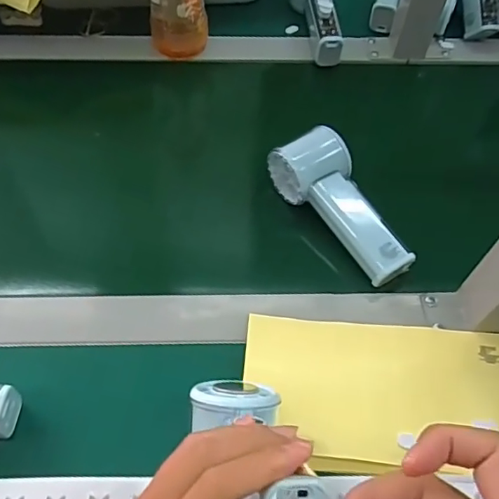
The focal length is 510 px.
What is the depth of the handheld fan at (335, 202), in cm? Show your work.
Opposite edges: (294, 140), (384, 284)
Physical span ~ 15.1 cm
Span in pixels = sqrt((384 - 294)**2 + (284 - 140)**2) = 170 px
Depth = focal length * physical span / span in pixels = 510 * 15.1 / 170 = 45.3 cm
